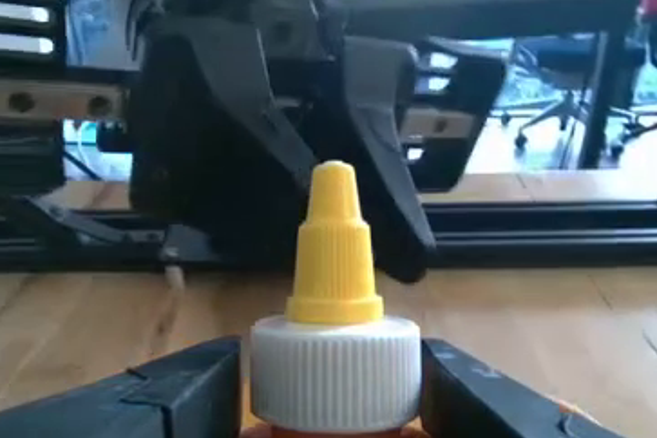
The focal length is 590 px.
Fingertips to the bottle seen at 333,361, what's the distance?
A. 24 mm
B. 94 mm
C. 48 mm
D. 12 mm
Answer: A
